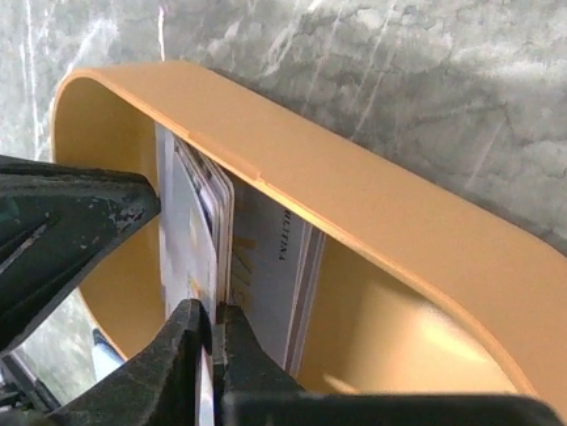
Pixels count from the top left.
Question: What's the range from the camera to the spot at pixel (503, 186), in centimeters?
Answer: roughly 13.0 centimeters

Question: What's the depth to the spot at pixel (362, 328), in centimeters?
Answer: roughly 16.8 centimeters

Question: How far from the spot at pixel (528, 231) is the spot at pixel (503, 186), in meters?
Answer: roughly 0.011 meters

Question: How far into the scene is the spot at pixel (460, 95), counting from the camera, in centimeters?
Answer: roughly 13.2 centimeters

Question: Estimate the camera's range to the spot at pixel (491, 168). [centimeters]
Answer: roughly 13.1 centimeters

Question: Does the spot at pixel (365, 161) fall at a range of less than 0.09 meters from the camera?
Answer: no

